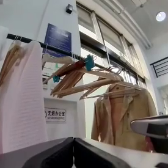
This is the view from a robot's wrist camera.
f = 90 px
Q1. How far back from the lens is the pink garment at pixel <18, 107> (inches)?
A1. Around 4.5 in.

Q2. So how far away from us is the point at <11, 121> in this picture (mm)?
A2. 101 mm from the camera.

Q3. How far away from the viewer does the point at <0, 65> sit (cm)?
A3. It's 52.0 cm away.

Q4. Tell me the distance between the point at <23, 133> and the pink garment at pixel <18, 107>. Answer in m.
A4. My estimate is 0.039 m.

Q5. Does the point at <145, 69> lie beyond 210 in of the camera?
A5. no

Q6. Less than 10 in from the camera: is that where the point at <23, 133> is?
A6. yes

